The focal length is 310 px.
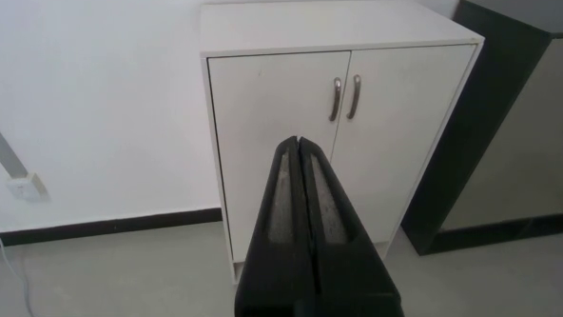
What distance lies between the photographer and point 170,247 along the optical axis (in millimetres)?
1221

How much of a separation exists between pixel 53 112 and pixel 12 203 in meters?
0.448

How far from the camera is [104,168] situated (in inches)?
41.40

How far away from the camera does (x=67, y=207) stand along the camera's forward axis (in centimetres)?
112.8

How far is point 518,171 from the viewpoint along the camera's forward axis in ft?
3.267

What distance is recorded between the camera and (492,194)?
1053 mm

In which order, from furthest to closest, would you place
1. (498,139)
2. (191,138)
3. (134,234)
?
(134,234) → (191,138) → (498,139)

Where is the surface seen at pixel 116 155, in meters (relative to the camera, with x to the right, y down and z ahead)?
(-0.556, -0.010, 1.028)

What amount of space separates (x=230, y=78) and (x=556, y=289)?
144.8cm

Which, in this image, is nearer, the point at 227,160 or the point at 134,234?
the point at 227,160

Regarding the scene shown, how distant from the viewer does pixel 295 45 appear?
57.4cm

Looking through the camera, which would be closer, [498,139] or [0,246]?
[498,139]

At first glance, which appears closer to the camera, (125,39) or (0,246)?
(125,39)

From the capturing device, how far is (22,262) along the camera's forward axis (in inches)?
44.99

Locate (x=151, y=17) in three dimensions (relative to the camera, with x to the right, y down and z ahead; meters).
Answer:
(-0.334, -0.362, 0.789)

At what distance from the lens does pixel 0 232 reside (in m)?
1.143

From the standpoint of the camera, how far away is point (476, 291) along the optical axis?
1174 mm

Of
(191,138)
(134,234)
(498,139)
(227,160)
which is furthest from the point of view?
(134,234)

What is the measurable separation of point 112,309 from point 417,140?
1112 mm

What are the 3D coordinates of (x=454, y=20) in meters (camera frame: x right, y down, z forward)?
(0.520, -0.417, 0.951)

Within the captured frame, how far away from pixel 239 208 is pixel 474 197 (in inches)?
30.84

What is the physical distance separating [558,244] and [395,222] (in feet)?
2.854

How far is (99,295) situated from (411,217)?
4.000ft
